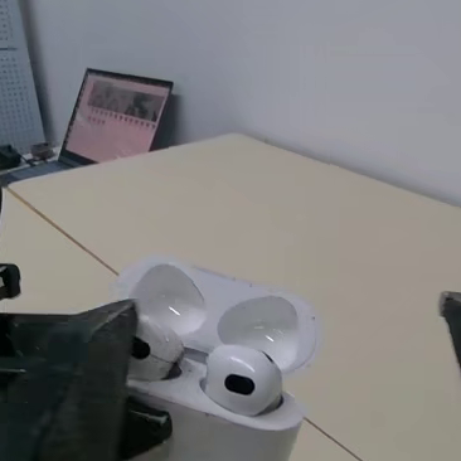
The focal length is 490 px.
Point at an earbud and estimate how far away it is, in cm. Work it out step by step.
Position in the image: (242, 381)
Edges: (206, 375), (281, 385)
Size in pixels = √((281 − 206)² + (385 − 375)²) = 76 px
Actual size ≈ 1.6 cm
Depth = focal length × actual size / size in pixels = 490 × 1.6 / 76 = 10.3 cm
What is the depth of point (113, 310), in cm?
9.0
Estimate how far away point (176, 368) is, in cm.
11.1
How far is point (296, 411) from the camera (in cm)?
11.2
